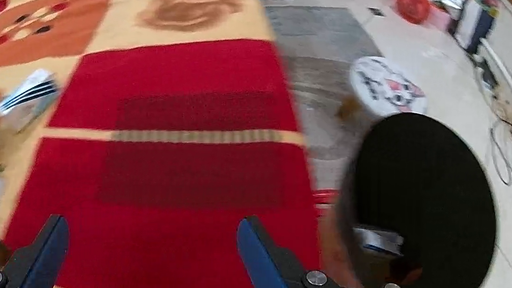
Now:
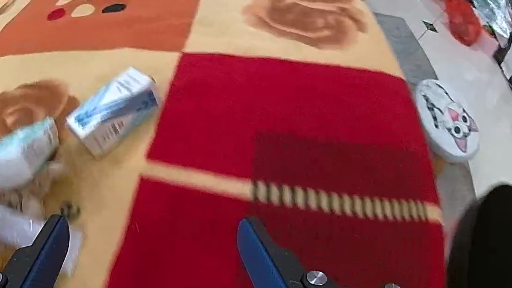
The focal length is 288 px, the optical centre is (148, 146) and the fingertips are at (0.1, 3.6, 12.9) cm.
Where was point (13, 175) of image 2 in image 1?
out of view
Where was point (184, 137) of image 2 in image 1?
[74, 110]
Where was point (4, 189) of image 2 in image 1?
out of view
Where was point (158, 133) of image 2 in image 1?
[57, 109]
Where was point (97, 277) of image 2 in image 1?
[10, 206]
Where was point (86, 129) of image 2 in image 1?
[6, 112]
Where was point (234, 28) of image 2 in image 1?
[125, 30]
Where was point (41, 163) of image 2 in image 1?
out of view
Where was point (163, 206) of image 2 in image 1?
[55, 153]
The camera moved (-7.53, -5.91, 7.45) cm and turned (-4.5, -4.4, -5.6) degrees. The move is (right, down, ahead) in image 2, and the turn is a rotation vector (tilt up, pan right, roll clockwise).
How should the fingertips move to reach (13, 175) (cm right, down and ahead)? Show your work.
In image 1: out of view, so can't triangulate
Estimated depth: about 16.8 cm
Right of the camera: about -8.6 cm
Down from the camera: about 1.9 cm
From the fingertips = (right, down, depth) - fingertips = (-8.6, 1.9, 16.8) - (0.1, 3.6, 12.9) = (-8.7, -1.7, 3.9) cm
Would closing now pinch that exact spot? no
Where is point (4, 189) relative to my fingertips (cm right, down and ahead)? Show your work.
In image 1: out of view, so can't triangulate
Estimated depth: about 17.4 cm
Right of the camera: about -9.6 cm
Down from the camera: about 2.9 cm
From the fingertips = (right, down, depth) - fingertips = (-9.6, 2.9, 17.4) - (0.1, 3.6, 12.9) = (-9.7, -0.7, 4.5) cm
Would closing now pinch that exact spot? no
